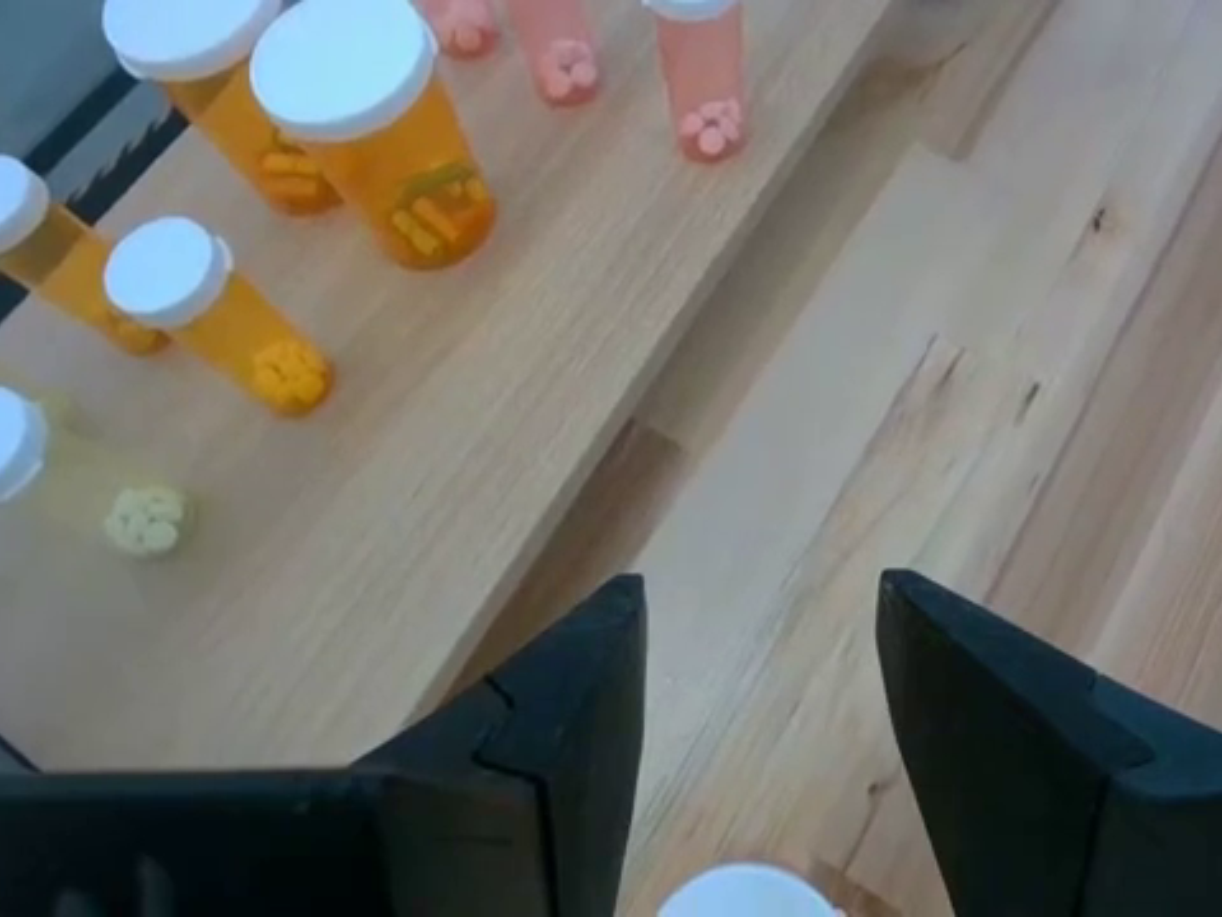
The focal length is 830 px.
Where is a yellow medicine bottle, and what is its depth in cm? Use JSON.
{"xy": [176, 284], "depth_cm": 19.1}
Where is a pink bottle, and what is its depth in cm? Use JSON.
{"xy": [691, 92], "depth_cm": 24.2}
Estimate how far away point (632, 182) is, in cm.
26.5
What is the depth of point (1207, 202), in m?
0.293
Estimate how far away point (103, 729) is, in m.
0.218
